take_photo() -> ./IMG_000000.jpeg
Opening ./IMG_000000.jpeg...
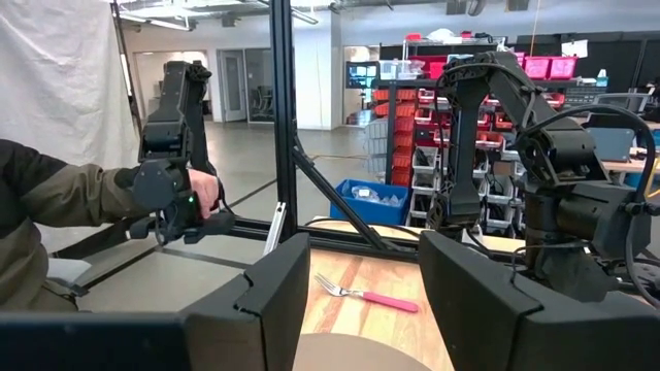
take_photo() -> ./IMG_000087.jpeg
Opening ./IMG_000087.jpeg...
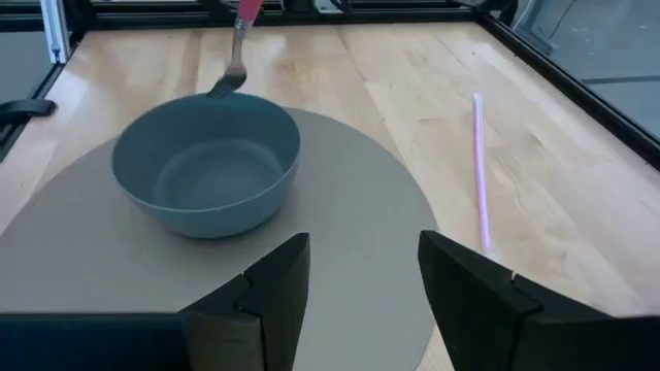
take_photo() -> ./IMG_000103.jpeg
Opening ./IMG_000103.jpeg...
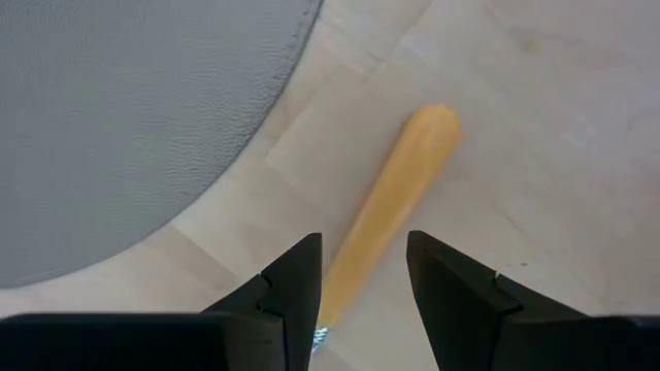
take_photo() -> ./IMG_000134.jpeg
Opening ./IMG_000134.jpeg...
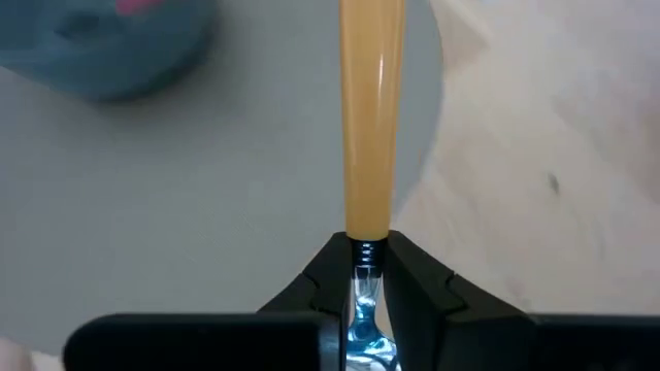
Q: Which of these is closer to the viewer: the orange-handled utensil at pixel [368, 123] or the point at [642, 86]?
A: The orange-handled utensil at pixel [368, 123] is the nearer one.
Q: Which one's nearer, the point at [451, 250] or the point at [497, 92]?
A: The point at [451, 250], by the look of it.
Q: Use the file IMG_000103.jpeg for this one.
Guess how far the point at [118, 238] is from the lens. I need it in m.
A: Close to 0.14 metres.
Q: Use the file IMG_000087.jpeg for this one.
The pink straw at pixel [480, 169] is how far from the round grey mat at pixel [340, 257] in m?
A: It comes to 0.21 metres.
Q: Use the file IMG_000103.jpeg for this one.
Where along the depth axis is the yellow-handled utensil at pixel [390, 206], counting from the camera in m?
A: The camera is 0.12 metres from the yellow-handled utensil at pixel [390, 206].
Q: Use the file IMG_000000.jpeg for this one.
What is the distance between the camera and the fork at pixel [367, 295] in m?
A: Close to 0.63 metres.
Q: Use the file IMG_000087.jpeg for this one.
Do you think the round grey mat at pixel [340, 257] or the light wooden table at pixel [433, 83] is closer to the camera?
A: The round grey mat is closer to the camera.
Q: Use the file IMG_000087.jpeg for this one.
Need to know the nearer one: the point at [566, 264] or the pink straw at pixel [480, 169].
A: The point at [566, 264] is nearer.
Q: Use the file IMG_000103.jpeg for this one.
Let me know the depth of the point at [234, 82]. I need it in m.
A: It's roughly 0.12 metres from the lens.
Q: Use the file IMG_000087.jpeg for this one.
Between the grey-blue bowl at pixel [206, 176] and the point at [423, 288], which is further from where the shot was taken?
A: The grey-blue bowl at pixel [206, 176] is farther.
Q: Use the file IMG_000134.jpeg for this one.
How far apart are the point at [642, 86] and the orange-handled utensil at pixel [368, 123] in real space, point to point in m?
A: Straight line: 0.23 metres.
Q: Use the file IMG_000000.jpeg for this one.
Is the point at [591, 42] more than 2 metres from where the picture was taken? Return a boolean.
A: True
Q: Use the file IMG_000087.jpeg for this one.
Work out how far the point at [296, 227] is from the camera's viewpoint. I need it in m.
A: Its depth is about 0.31 metres.
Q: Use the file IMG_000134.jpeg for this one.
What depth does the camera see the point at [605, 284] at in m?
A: I'd say 0.17 metres.
